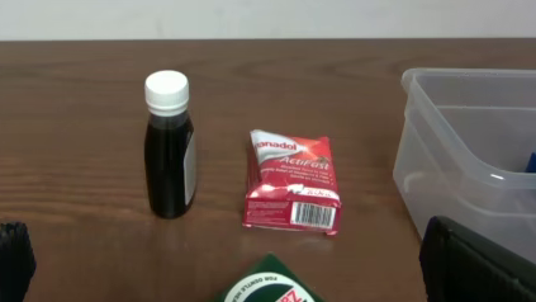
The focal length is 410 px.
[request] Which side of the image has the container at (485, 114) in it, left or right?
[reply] right
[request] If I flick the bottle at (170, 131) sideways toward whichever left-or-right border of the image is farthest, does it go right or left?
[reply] right
